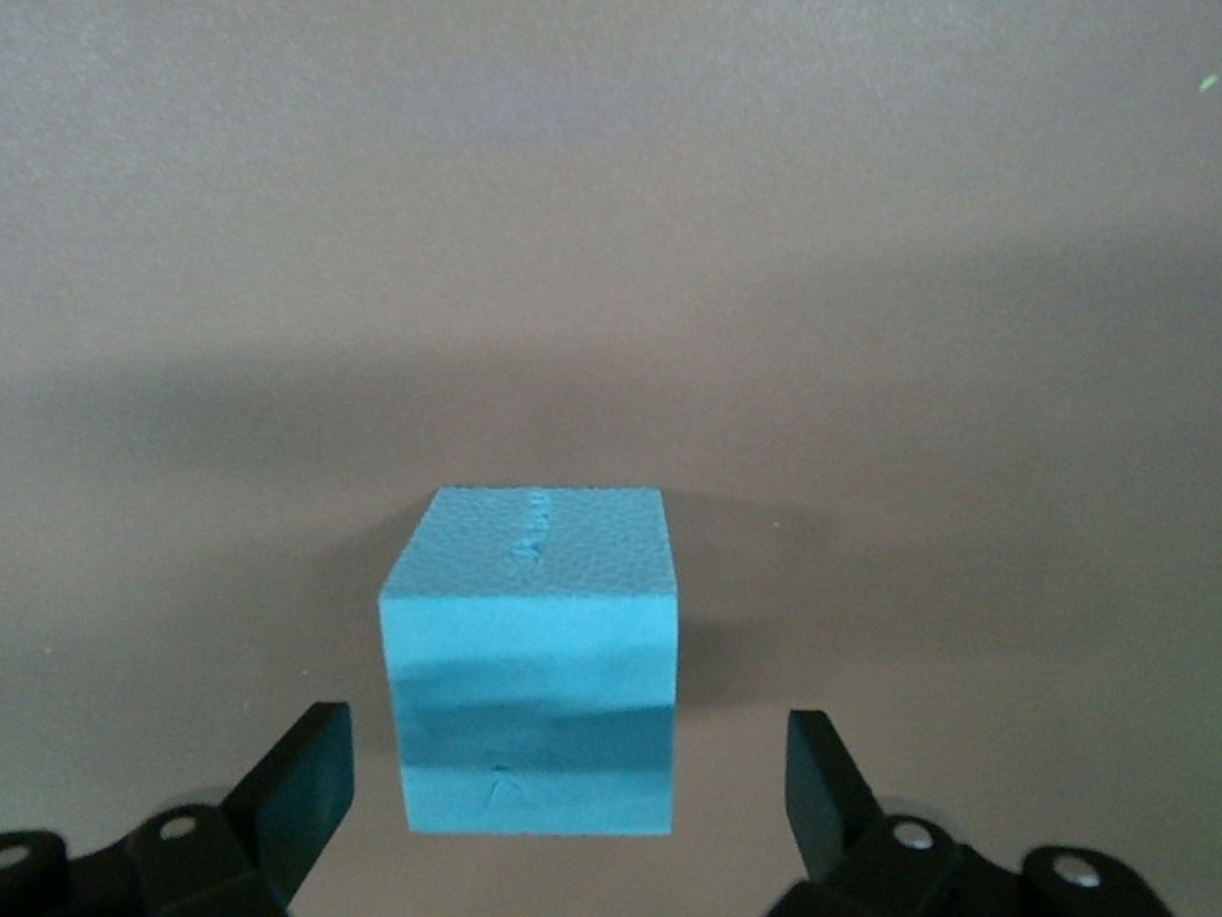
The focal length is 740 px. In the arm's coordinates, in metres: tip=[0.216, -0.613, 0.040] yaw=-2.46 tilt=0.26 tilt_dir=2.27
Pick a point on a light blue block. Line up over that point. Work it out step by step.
Light blue block: pixel (537, 660)
Going straight down, the gripper lands at: (570, 746)
Gap right in the image: about -0.005 m
Gap up in the image: about 0.032 m
Image right, in the arm's axes = (cos(yaw), sin(yaw)) = (cos(-2.46), sin(-2.46)) = (-0.777, -0.630)
Image up, in the arm's axes = (-sin(yaw), cos(yaw)) = (0.630, -0.777)
Move = gap right * image right + gap up * image up = -0.005 * (-0.777, -0.630) + 0.032 * (0.630, -0.777) = (0.024, -0.022) m
Target = tip + move = (0.216, -0.613) + (0.024, -0.022) = (0.240, -0.635) m
Length of the move = sqrt(0.024^2 + (-0.022)^2) = 0.033 m
Lined up already (within 0.02 m)? 0.033 >= 0.02, so no
